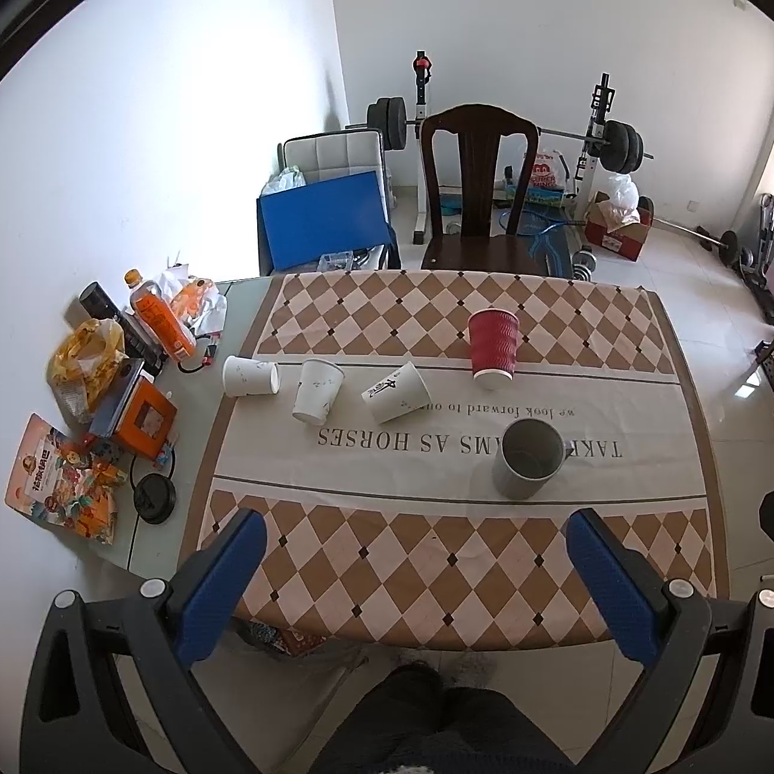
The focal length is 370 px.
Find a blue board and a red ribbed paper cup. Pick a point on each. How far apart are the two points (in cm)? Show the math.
Blue board: at (322, 230), depth ≈ 120.2 cm
Red ribbed paper cup: at (493, 350), depth ≈ 55.8 cm
Gap in the image plane ≈ 71.3 cm
Depth gap = 120.2 - 55.8 = 64.4 cm
Straight-line distance = sqrt(gap in the image plane^2 + depth gap^2) = sqrt(71.3^2 + 64.4^2) = 96.1 cm
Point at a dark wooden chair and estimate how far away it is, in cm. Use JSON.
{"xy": [474, 197], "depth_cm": 122.9}
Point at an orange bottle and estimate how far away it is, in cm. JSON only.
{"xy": [159, 316], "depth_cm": 56.1}
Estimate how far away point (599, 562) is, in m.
0.085
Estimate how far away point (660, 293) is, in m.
1.750
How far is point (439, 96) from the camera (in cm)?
160.1
